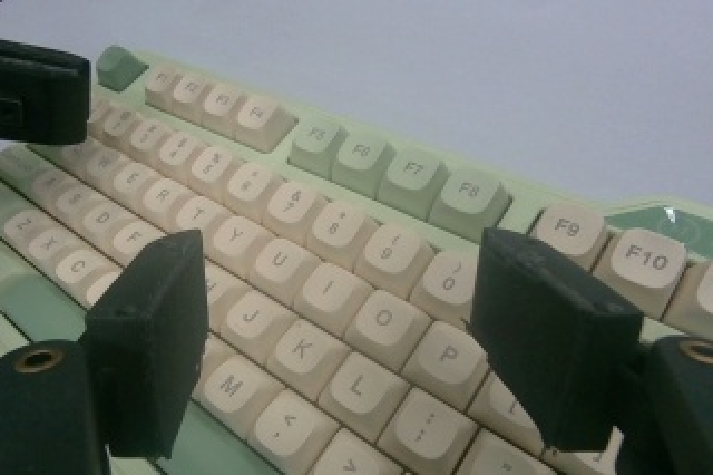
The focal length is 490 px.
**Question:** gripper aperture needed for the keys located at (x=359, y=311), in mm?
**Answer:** roughly 17 mm

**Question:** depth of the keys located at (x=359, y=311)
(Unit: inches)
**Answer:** I'd say 5.2 in.

